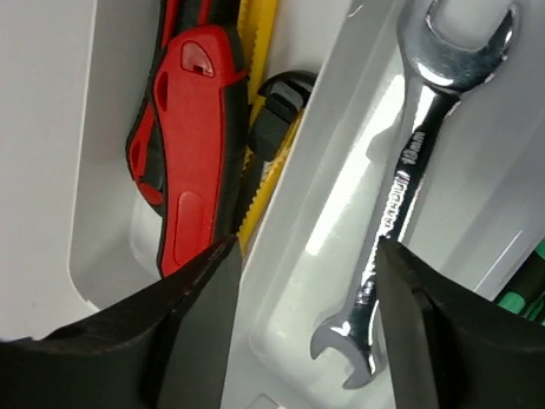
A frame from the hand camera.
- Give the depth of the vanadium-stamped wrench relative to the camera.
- 0.158 m
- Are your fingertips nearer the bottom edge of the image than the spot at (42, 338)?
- no
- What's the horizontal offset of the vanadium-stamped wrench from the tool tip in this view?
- right 0.046 m
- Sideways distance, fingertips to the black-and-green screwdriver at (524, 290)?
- right 0.075 m
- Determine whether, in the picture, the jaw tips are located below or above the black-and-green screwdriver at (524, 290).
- above
